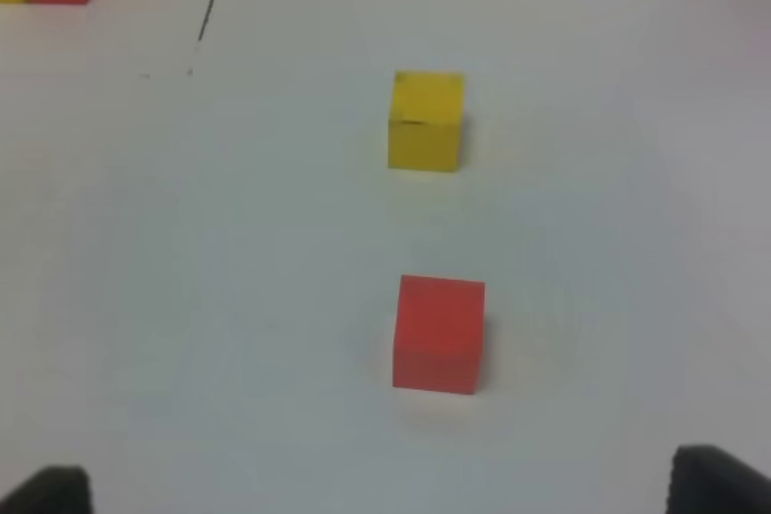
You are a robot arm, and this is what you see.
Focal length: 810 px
Q: If the photo were rotated 90 degrees clockwise, which would be further right: the red cube at column 439, row 335 or the yellow cube at column 426, row 119?
(A) the red cube
(B) the yellow cube
A: B
Q: If you slide a sheet of paper up over the printed photo from its bottom edge, which of the yellow cube at column 426, row 119 or the red cube at column 439, row 335 gets hidden first?
(A) the red cube
(B) the yellow cube
A: A
Q: Which sideways error, left or right from the camera's view, does the gripper have when the red cube at column 439, row 335 is the reference?
(A) right
(B) left
A: B
Q: Is nudging the red cube at column 439, row 335 to the right in the camera frame the way to close the gap between it and the gripper?
(A) no
(B) yes
A: A
